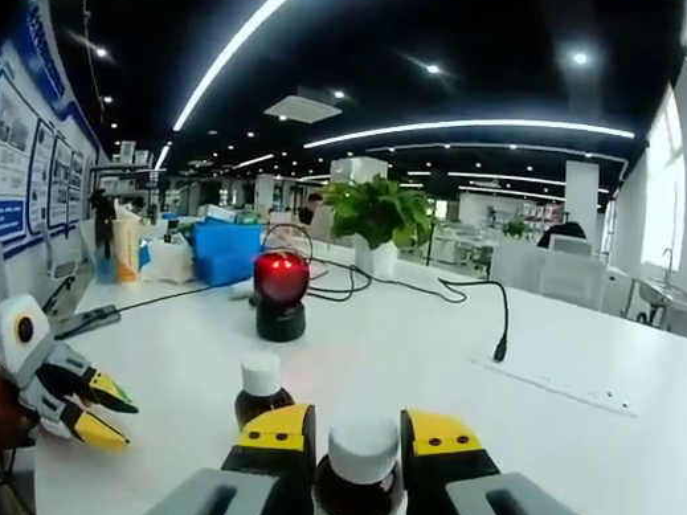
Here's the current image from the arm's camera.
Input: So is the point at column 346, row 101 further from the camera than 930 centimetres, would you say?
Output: no
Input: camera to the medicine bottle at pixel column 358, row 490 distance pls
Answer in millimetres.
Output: 83 millimetres
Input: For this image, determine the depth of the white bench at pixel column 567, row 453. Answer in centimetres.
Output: 16 centimetres
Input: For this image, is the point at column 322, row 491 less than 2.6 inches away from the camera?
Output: no
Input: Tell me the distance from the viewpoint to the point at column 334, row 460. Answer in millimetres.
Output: 87 millimetres
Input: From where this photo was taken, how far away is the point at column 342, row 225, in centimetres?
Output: 83 centimetres
